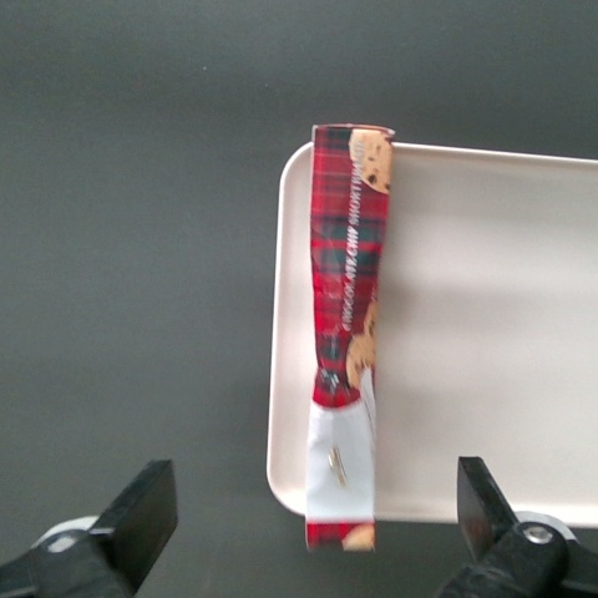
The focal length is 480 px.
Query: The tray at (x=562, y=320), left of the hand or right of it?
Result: right
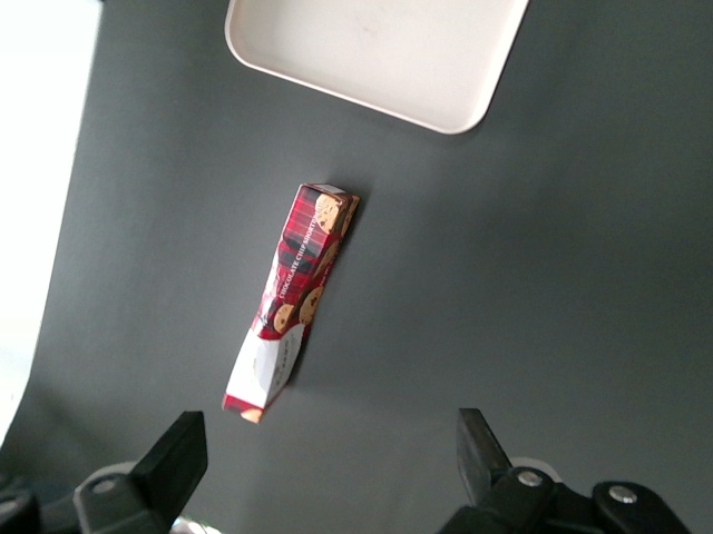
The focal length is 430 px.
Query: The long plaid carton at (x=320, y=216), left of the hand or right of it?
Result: left
